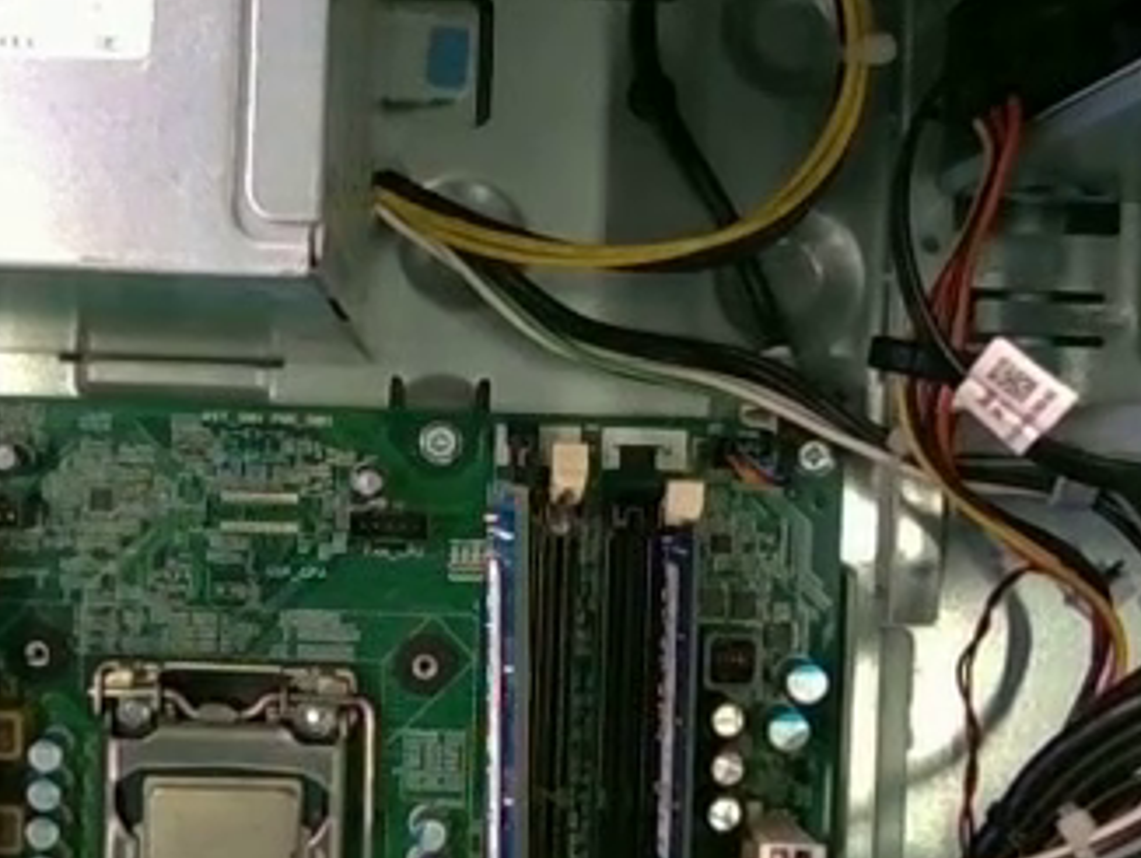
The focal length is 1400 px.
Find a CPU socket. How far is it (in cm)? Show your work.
Position in the image: (222, 765)
Edges: (109, 846), (336, 853)
Size in the image = √((336 − 109)² + (853 − 846)²) = 227 px
Physical size ≈ 4.3 cm
Distance from the camera = focal length × physical size ÷ size in the image = 1400 × 4.3 ÷ 227 = 26.5 cm
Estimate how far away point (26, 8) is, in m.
0.126
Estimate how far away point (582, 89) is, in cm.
27.7
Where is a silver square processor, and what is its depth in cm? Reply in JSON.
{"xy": [222, 842], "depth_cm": 26.2}
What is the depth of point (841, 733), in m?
0.271
